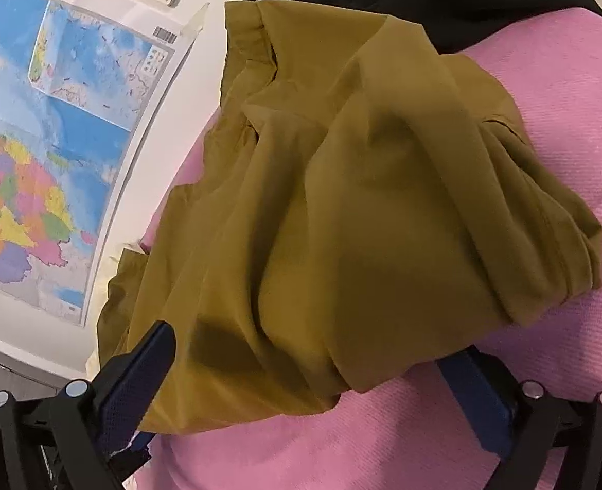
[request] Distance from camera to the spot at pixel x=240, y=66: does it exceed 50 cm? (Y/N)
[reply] N.
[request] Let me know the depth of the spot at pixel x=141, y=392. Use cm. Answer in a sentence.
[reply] Along the camera's viewing axis, the spot at pixel x=141, y=392 is 8.4 cm out.
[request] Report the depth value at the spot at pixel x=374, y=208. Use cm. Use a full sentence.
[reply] The distance between the camera and the spot at pixel x=374, y=208 comes out to 8.9 cm.
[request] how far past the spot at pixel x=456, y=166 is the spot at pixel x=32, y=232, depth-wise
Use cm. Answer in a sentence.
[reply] How much farther the spot at pixel x=32, y=232 is than the spot at pixel x=456, y=166 from the camera: 40.4 cm.
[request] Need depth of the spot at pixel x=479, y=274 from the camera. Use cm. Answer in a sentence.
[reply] Measured from the camera, the spot at pixel x=479, y=274 is 7.4 cm away.
